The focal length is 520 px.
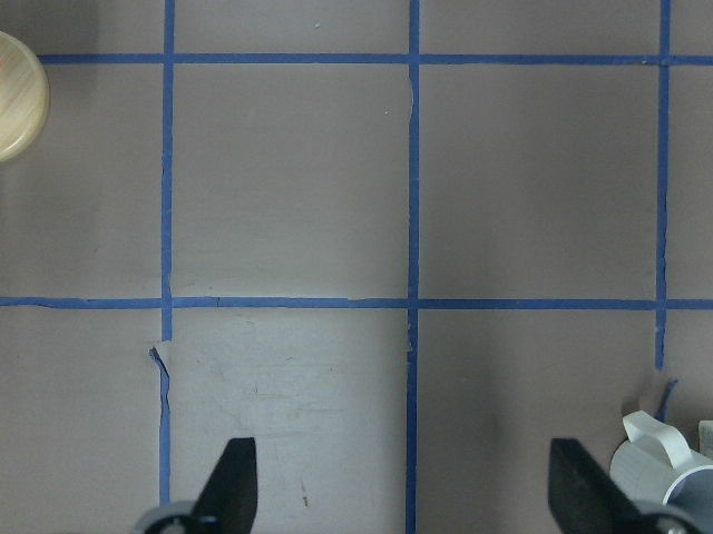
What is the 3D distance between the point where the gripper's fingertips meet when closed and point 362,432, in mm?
357

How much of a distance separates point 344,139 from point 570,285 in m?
0.26

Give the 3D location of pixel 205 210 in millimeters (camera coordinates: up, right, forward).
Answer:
(57, -150, 502)

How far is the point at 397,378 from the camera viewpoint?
0.50 metres

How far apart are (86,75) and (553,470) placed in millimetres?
540

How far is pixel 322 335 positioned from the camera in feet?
1.65

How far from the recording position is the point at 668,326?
0.50m

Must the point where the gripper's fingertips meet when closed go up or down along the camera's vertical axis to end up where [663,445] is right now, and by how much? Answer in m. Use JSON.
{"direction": "down", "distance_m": 0.087}

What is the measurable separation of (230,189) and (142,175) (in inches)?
3.42

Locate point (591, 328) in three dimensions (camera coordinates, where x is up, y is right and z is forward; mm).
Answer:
(-58, 224, 500)

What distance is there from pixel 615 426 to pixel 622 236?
7.28 inches

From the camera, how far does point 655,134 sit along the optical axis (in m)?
0.50

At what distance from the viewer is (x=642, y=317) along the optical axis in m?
0.50

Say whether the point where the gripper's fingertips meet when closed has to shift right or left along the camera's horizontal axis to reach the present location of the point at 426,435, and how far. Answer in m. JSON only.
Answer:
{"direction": "right", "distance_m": 0.052}

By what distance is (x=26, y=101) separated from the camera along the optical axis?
47.5cm

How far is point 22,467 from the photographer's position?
19.85 inches

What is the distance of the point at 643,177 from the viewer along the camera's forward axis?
49.9cm

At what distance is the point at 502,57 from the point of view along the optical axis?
500 millimetres

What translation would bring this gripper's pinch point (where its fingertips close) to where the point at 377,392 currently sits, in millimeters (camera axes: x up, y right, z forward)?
(-62, 5, 342)

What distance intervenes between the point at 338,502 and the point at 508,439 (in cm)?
17.6

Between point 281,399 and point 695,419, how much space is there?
40.3 cm

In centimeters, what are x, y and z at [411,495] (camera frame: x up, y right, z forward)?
(-22.0, 5.1, 50.1)
